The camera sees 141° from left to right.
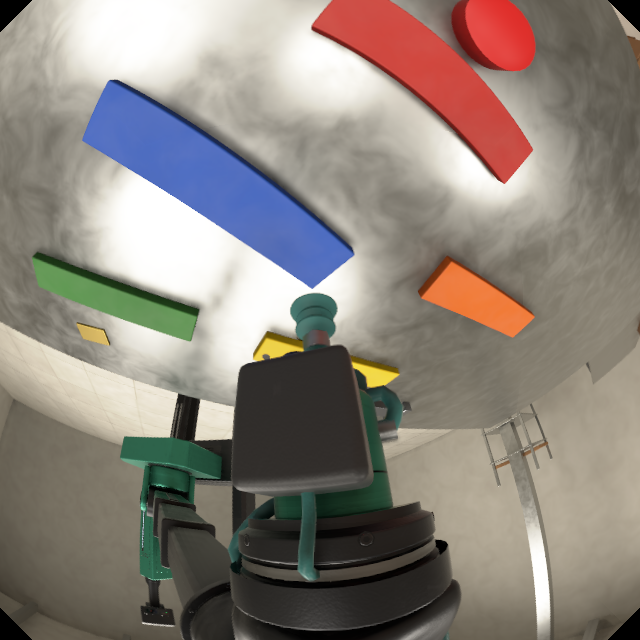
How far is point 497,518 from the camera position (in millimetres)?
2590

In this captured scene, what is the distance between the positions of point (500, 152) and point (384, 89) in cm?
11.9

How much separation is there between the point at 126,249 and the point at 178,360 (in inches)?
8.10

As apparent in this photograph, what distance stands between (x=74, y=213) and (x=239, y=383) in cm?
29.3

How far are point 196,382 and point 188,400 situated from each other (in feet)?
2.774

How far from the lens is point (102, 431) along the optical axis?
333.2 centimetres

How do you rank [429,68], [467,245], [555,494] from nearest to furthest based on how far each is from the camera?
[429,68] → [467,245] → [555,494]

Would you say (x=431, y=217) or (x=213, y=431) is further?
(x=213, y=431)

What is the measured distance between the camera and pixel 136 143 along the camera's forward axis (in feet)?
0.444

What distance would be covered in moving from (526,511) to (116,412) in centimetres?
507.7

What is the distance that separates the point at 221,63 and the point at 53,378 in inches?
152.49

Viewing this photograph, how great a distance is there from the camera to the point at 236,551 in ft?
0.199

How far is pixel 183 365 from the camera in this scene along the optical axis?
0.378 metres

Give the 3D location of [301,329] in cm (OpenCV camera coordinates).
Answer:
(-0.9, 0.5, 12.3)

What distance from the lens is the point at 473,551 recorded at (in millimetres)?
2576

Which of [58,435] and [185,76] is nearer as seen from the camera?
[185,76]

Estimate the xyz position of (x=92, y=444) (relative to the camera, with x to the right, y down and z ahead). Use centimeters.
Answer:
(-484.2, 265.0, 354.3)

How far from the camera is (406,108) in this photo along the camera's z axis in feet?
0.496

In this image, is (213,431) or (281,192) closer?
(281,192)

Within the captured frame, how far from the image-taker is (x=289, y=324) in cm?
32.7

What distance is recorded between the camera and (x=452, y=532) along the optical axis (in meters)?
3.112

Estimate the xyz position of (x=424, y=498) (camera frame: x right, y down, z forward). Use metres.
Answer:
(2.058, 3.516, 3.974)

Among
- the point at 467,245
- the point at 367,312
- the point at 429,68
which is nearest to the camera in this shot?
the point at 429,68
